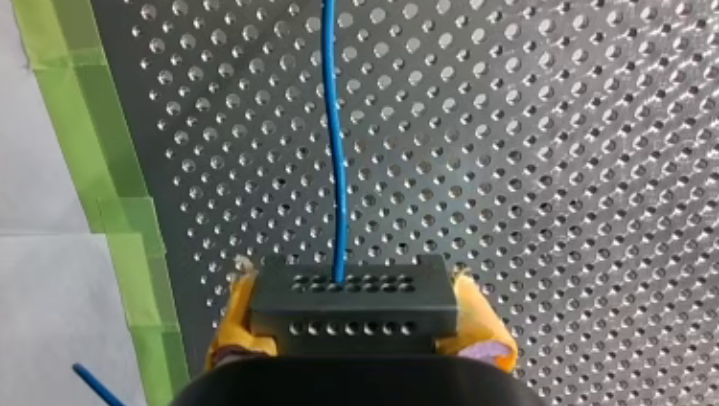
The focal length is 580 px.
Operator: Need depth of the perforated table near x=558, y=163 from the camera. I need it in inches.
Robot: Approx. 16 in.
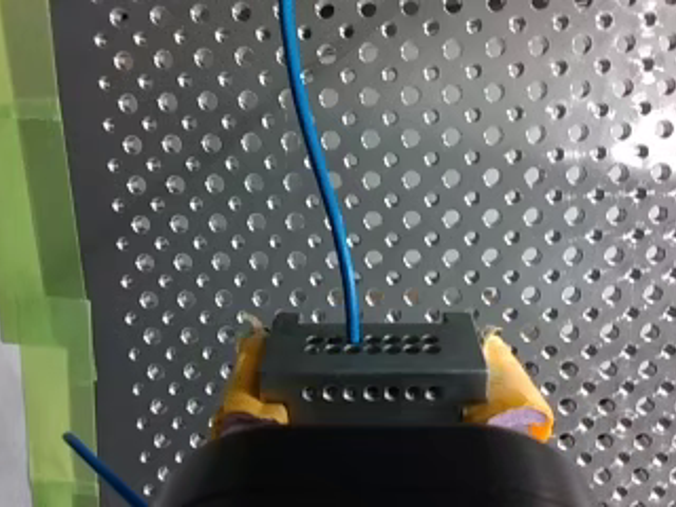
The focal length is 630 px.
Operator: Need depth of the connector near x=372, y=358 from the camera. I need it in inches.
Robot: Approx. 5 in.
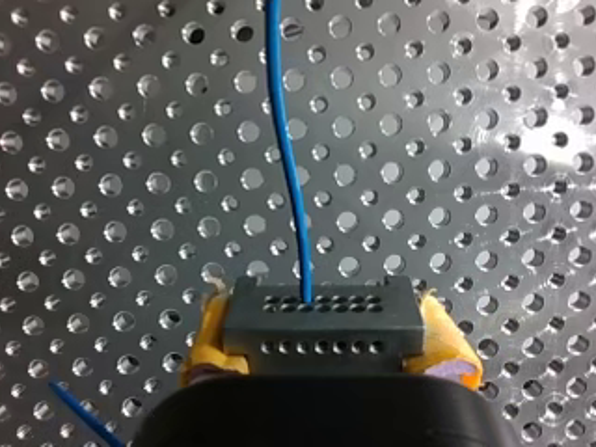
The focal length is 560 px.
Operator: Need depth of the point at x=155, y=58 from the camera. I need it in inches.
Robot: Approx. 9 in.
